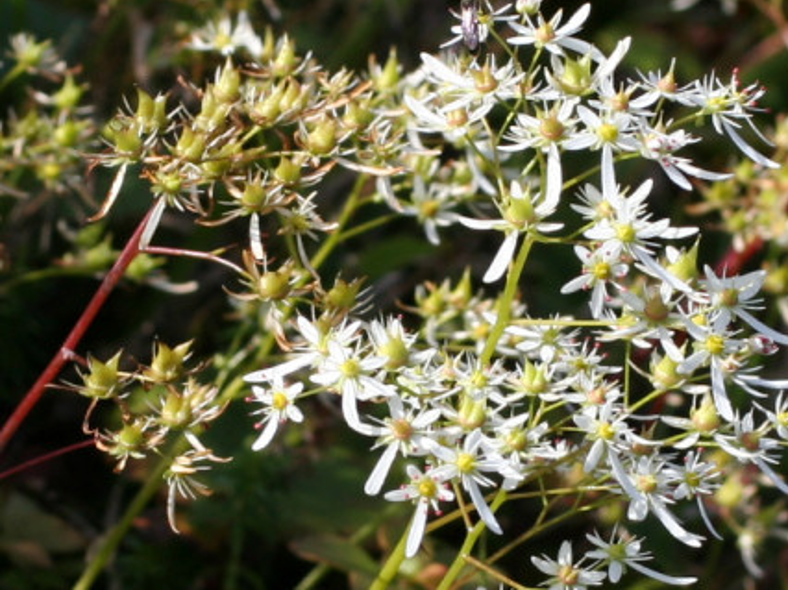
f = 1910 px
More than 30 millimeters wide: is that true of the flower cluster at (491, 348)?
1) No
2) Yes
2
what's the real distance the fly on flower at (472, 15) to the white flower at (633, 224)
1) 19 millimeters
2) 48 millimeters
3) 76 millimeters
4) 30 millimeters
4
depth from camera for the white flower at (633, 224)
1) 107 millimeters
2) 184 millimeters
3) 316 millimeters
2
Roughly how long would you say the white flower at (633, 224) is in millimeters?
15 millimeters
